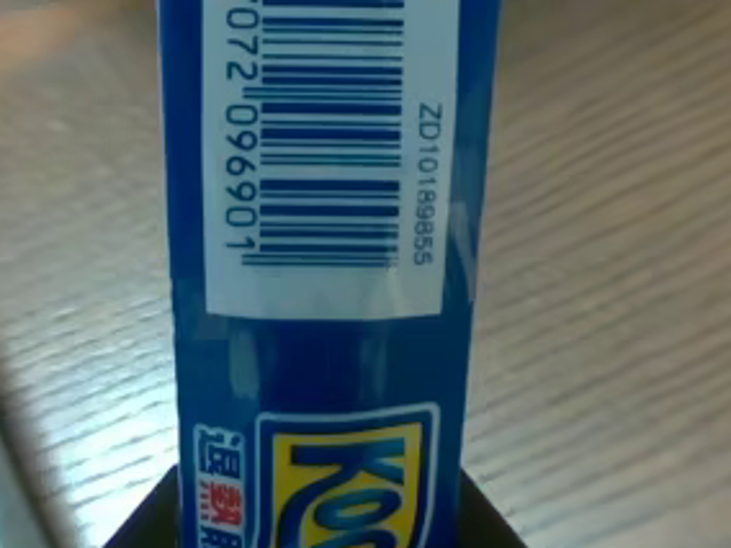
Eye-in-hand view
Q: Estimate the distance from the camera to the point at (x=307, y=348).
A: 0.067 m
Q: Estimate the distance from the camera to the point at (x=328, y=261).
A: 0.066 m
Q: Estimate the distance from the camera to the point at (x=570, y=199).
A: 0.187 m
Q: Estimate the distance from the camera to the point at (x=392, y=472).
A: 0.071 m
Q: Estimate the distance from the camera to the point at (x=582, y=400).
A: 0.199 m
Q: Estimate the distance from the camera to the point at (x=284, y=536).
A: 0.071 m
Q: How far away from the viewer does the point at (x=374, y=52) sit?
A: 0.063 m
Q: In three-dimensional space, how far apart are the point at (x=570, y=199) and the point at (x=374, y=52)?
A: 0.132 m
